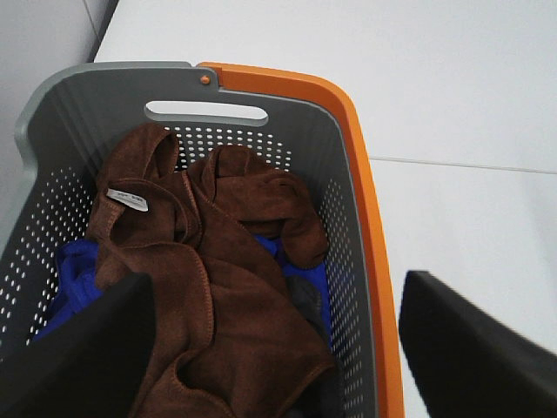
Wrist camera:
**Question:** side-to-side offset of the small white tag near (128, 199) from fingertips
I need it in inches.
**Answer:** My estimate is 4.7 in left.

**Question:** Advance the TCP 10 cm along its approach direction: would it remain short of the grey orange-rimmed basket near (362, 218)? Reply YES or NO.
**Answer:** YES

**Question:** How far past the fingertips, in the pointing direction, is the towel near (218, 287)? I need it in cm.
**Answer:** 20.3 cm in the pointing direction.

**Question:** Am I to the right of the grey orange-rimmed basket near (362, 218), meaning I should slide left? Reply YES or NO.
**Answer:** NO

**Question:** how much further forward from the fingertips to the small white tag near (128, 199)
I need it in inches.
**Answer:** Estimated 9.2 in.

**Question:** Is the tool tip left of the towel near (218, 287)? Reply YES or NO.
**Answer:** NO

